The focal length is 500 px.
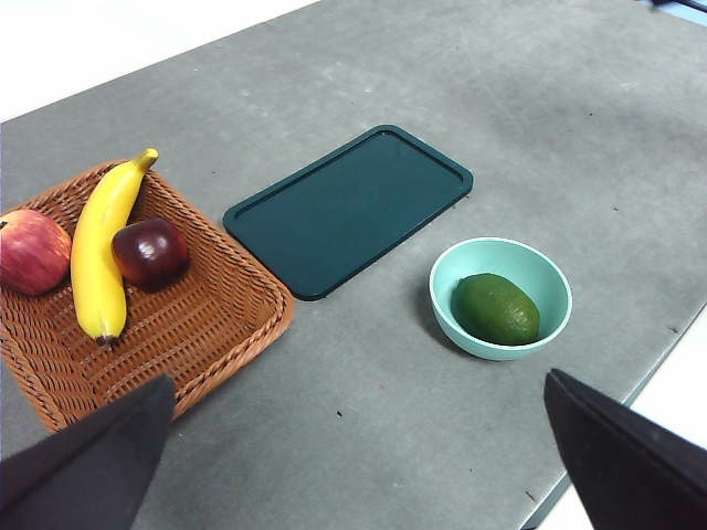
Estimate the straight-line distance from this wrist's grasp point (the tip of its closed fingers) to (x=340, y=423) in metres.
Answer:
0.31

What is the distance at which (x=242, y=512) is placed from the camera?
1.213 ft

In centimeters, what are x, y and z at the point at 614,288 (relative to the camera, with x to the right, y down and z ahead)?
(25.0, 2.3, 49.8)

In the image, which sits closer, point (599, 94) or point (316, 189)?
point (316, 189)

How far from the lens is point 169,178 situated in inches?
23.22

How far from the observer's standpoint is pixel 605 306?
487mm

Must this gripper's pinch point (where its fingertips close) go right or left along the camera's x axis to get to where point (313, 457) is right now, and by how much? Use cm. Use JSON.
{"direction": "left", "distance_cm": 3.9}

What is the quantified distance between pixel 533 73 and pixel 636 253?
33.6 cm

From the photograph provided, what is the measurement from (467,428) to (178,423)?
23.6 centimetres

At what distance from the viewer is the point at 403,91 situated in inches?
27.73

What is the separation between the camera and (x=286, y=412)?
0.42m

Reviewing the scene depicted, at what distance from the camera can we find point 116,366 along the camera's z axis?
0.43 m

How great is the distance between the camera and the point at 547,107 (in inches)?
26.55

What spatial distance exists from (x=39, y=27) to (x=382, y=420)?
0.64 metres

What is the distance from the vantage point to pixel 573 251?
1.727ft

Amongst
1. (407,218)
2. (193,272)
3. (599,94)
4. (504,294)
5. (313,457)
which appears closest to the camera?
(313,457)

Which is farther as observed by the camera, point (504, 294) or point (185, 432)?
point (504, 294)

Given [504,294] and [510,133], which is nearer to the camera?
[504,294]

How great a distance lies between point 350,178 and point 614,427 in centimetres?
51.6

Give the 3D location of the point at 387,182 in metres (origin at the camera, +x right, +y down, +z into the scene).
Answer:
(0.029, -0.096, 0.582)

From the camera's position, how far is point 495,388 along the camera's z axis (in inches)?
17.08

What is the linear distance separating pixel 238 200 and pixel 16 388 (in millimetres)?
273

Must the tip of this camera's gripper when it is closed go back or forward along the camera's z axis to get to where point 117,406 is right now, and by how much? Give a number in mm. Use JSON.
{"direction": "back", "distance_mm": 20}

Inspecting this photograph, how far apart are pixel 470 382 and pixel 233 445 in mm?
203

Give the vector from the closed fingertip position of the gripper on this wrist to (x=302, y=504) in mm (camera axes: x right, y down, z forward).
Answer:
(-45, 147, 250)

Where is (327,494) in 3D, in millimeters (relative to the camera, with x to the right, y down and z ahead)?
(-26, 172, 378)

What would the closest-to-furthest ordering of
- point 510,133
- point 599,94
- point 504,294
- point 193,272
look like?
1. point 504,294
2. point 193,272
3. point 510,133
4. point 599,94
